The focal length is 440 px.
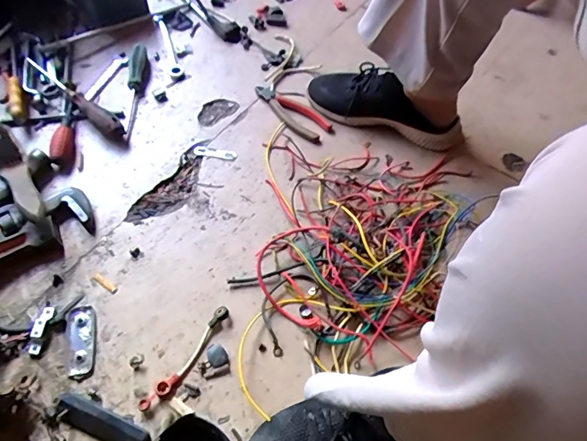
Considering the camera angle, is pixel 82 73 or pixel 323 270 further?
pixel 82 73

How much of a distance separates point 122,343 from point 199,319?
0.093m

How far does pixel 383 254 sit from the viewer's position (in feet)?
1.871

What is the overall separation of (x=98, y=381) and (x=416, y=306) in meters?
0.388

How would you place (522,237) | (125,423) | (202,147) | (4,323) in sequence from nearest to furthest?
(522,237) → (125,423) → (4,323) → (202,147)

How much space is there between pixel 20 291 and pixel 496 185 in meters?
0.679

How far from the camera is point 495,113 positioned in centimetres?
75.1

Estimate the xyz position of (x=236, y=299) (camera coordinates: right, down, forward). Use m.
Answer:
(-0.072, 0.099, 0.560)

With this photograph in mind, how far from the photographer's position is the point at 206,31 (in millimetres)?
846

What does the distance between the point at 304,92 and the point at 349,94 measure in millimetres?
101

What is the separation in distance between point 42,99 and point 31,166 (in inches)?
6.19

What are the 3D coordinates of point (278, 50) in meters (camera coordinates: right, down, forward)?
(-0.027, -0.314, 0.820)

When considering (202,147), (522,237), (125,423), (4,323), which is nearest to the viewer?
(522,237)

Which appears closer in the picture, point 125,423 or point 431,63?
point 125,423

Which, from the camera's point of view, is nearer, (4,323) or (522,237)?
(522,237)

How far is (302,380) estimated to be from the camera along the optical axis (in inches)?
20.12

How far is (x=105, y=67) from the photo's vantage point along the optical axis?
779mm

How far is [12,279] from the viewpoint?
22.35 inches

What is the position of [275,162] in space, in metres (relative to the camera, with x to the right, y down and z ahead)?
(-0.027, -0.089, 0.677)

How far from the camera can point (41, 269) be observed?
56.8cm

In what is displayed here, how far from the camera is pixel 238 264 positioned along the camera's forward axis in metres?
0.587

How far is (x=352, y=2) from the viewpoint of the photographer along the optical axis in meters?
0.925

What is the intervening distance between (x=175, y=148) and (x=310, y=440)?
0.459 m
